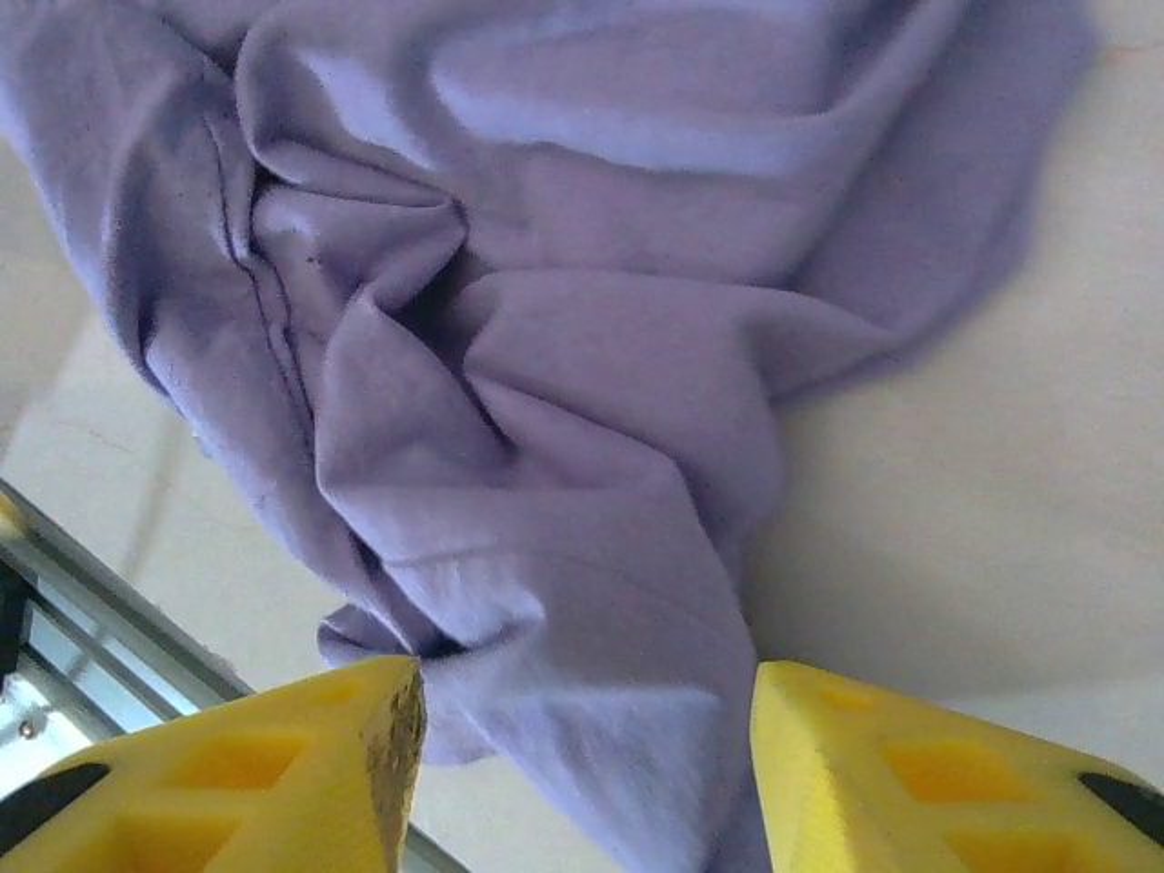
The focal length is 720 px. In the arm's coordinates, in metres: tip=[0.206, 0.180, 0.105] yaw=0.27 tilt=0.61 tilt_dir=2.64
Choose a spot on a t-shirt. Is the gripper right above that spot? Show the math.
T-shirt: at (601, 273)
Where the gripper would land: (660, 633)
Offset right in the picture ≈ -0.022 m
Offset up in the picture ≈ 0.063 m
Picture right, in the arm's axes = (cos(yaw), sin(yaw)) = (cos(0.27), sin(0.27)) = (0.964, 0.267)
Picture up, in the arm's axes = (-sin(yaw), cos(yaw)) = (-0.267, 0.964)
Move = offset right * picture right + offset up * picture up = -0.022 * (0.964, 0.267) + 0.063 * (-0.267, 0.964) = (-0.038, 0.055) m
Goal = tip + move = (0.206, 0.180) + (-0.038, 0.055) = (0.168, 0.235) m
Distance to move = sqrt((-0.038)^2 + 0.055^2) = 0.067 m
Lined up (within 0.02 m)? 0.067 >= 0.02, so no
